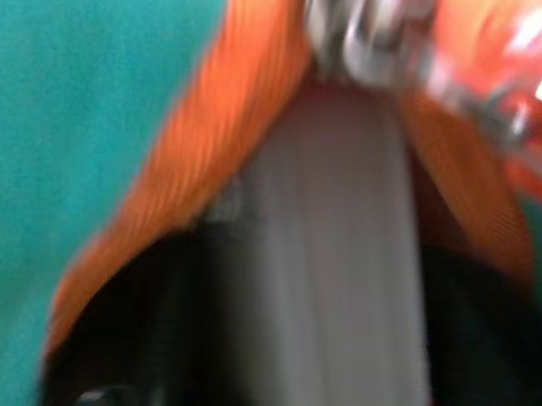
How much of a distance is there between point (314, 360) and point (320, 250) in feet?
0.064

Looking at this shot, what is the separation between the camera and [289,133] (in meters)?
0.069

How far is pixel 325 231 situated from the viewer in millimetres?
72

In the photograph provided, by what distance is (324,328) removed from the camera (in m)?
0.074

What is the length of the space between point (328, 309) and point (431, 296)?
1.7cm

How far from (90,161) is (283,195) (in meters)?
0.030

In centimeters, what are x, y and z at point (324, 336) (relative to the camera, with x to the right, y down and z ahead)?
(0.9, 2.3, 7.4)

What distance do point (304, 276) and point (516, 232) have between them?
0.034 metres

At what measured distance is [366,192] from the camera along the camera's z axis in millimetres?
72

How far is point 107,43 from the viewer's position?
55 millimetres

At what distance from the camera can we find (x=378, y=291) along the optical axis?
73 millimetres

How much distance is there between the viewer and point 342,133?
0.069 m

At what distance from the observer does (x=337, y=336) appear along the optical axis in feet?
0.242

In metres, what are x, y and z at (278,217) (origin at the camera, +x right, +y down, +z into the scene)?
(0.001, 0.002, 0.073)

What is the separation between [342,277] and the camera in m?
0.073

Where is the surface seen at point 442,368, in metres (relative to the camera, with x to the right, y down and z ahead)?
(0.029, 0.028, 0.073)
